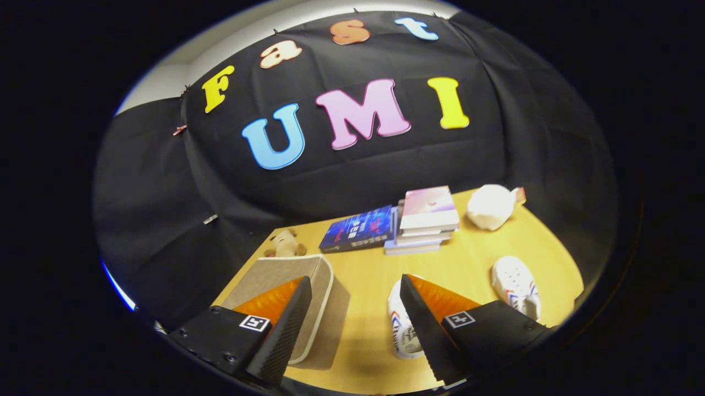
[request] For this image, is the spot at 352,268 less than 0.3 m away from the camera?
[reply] no
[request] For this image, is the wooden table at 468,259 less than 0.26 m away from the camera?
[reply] no
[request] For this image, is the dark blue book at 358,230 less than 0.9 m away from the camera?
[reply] yes
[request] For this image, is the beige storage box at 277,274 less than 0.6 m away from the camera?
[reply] yes
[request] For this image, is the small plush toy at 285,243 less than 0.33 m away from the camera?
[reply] no
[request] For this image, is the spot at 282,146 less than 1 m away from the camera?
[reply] yes
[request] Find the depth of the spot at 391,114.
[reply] 0.685 m
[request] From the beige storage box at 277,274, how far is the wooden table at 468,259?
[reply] 0.461 m
